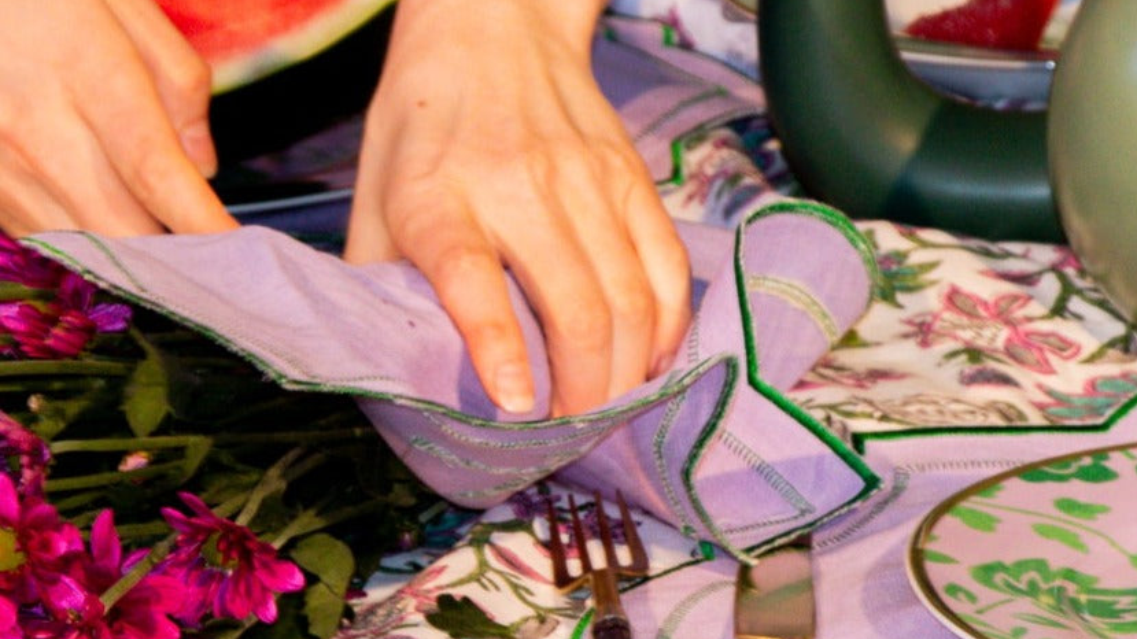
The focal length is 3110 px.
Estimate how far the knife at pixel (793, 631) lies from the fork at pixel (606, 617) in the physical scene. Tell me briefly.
Roughly 6.4 centimeters.
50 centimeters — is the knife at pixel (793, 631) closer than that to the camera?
No.
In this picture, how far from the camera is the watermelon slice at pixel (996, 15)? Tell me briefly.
About 157.1 centimeters.
